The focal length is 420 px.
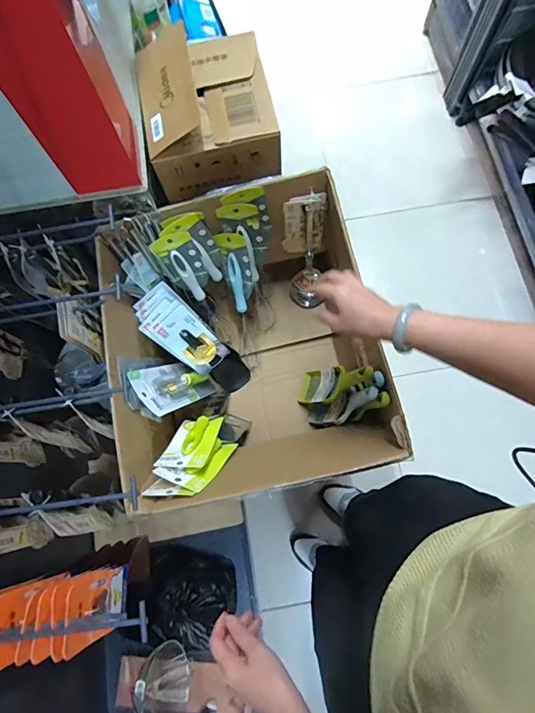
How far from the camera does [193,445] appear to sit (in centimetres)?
69.1

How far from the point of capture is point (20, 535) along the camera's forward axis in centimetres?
61.6

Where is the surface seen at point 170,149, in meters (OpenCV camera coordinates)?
(-0.156, -0.332, 0.671)

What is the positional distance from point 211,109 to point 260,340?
0.440m

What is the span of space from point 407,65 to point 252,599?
1985 mm

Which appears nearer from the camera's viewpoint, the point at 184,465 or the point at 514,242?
the point at 184,465

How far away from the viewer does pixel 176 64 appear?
662mm

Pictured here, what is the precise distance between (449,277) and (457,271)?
1.28 inches

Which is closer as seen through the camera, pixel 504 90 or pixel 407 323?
pixel 407 323

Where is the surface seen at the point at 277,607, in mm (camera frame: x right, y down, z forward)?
(27, 689, 1150)

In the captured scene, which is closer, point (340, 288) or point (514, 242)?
point (340, 288)

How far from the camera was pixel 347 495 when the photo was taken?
1.217 metres

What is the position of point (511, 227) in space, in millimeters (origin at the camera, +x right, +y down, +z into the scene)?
(810, -429, 1389)

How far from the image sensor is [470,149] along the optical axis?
152.9cm

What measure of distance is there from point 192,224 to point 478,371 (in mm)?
511

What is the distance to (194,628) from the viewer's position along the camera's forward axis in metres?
1.012

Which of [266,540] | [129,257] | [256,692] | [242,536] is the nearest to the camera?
[256,692]

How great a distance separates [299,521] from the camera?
1.229m

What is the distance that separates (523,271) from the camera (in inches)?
54.31

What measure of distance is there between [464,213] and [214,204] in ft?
3.513

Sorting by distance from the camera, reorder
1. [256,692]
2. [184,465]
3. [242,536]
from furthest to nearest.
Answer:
1. [242,536]
2. [184,465]
3. [256,692]

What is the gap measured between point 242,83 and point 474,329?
1.842 ft

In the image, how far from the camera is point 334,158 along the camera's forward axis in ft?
5.239
